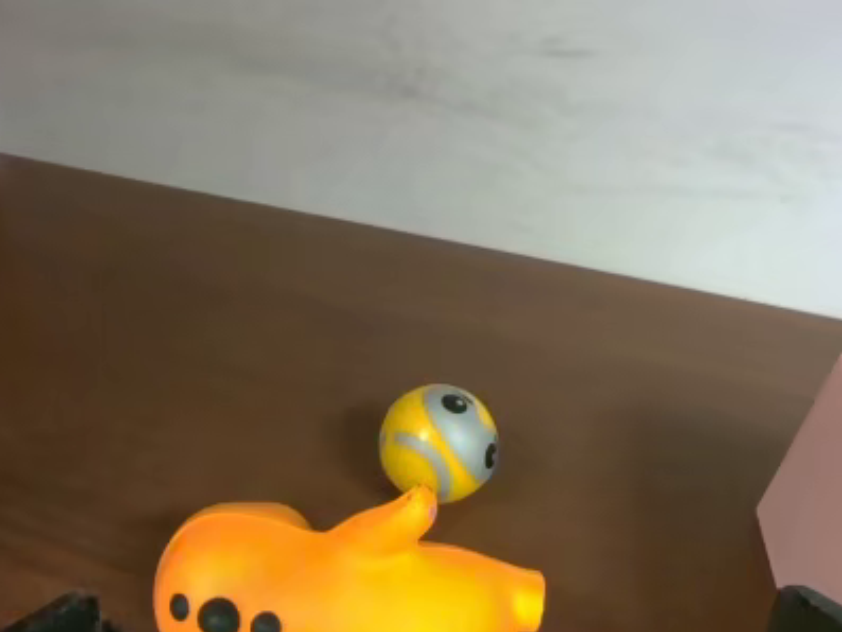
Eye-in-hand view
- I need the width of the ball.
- 2.1 inches
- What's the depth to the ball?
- 12.1 inches
